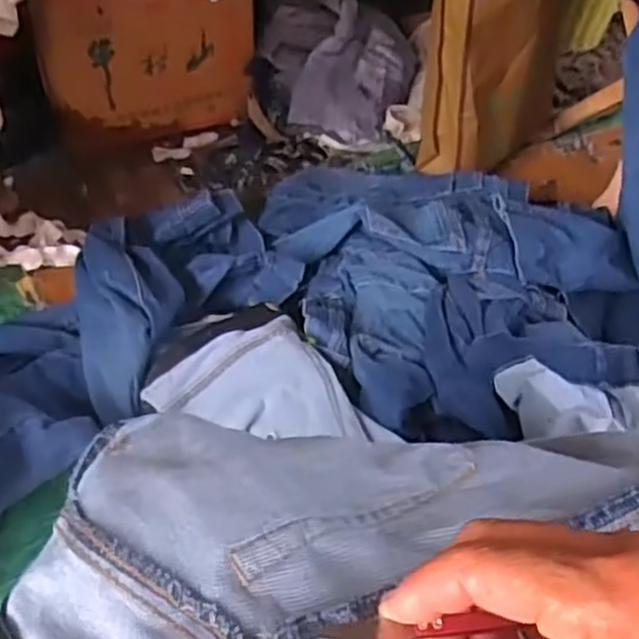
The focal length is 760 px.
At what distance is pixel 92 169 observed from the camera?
3.726 ft

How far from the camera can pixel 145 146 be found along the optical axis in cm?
118.9

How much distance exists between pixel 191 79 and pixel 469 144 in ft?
1.399

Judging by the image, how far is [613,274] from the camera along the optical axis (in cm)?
86.7

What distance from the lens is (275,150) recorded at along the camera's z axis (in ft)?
3.892

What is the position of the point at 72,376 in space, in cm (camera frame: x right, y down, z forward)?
(-26.5, 6.1, 80.5)

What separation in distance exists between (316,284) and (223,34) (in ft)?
1.524

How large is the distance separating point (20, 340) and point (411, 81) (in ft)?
2.632

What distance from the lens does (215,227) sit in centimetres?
99.0

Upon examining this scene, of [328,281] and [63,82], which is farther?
[63,82]

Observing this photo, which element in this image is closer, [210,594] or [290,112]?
[210,594]

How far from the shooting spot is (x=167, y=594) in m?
0.260

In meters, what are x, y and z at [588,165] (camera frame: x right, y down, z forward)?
(0.441, -0.251, 1.277)

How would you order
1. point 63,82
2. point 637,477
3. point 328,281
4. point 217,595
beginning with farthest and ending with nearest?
point 63,82 > point 328,281 > point 637,477 > point 217,595

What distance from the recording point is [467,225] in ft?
3.005

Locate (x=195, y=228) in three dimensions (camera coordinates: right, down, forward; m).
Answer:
(-0.161, -0.118, 0.991)

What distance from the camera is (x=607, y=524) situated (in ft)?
0.970

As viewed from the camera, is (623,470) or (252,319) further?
(252,319)

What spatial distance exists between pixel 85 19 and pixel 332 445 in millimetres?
871

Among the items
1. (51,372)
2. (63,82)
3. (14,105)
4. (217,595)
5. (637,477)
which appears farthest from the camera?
(14,105)

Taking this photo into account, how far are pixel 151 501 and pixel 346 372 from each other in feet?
1.529

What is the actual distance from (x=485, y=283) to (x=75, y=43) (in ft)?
2.103

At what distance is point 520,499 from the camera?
31.8cm
